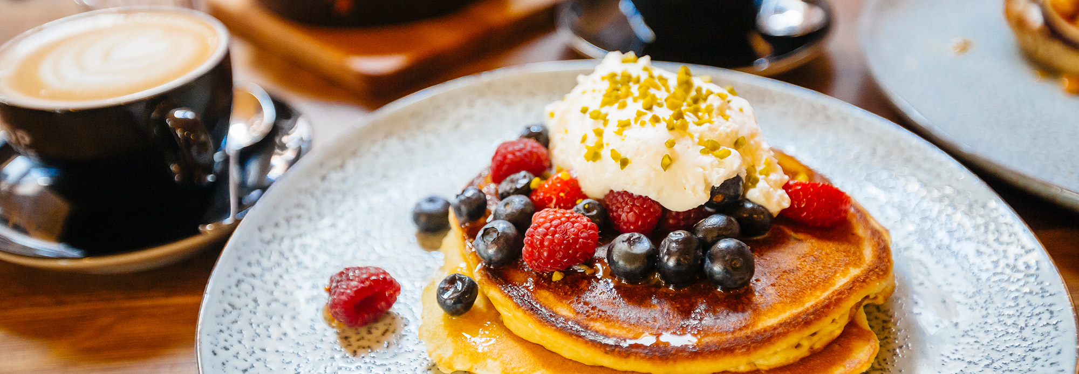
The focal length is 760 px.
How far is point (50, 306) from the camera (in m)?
0.240
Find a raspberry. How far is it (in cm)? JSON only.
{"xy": [559, 240], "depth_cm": 21.9}
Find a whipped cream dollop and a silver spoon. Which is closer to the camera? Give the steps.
Whipped cream dollop: pixel (660, 136), depth ≈ 23.5 cm
Silver spoon: pixel (245, 132), depth ≈ 30.6 cm
Depths: 23.5 < 30.6
Closer to the camera: whipped cream dollop
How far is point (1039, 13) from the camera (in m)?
0.344
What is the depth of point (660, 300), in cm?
21.8
